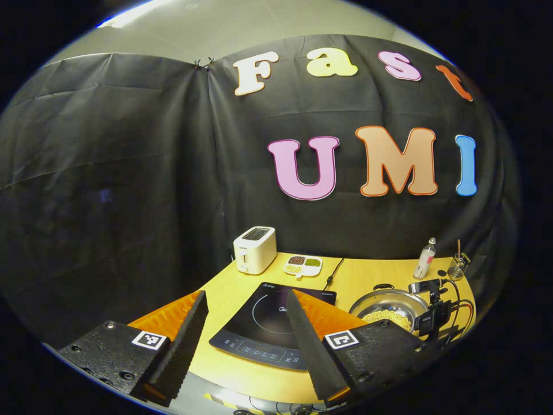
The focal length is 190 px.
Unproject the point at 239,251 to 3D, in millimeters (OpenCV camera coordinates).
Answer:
(-138, 193, 678)

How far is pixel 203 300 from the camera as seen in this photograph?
11.9 cm

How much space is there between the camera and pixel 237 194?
892 mm

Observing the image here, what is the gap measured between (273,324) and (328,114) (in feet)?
2.69

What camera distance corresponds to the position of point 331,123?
637mm

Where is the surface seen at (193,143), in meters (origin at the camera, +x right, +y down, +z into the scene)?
(-0.388, -0.356, 0.776)

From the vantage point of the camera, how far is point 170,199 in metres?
0.67

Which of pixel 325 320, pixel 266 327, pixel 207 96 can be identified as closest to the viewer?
pixel 325 320

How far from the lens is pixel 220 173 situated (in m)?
0.89

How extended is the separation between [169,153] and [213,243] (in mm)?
541

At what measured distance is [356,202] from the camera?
2.276 feet

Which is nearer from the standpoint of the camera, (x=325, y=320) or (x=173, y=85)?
(x=325, y=320)

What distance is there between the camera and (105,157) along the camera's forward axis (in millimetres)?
428

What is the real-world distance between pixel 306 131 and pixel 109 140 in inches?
30.98

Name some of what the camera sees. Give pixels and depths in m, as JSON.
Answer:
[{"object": "counter", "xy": [235, 300], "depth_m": 0.541}]

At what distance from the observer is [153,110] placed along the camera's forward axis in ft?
1.88

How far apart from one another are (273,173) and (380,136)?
488 mm

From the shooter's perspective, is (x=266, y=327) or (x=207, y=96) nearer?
(x=266, y=327)
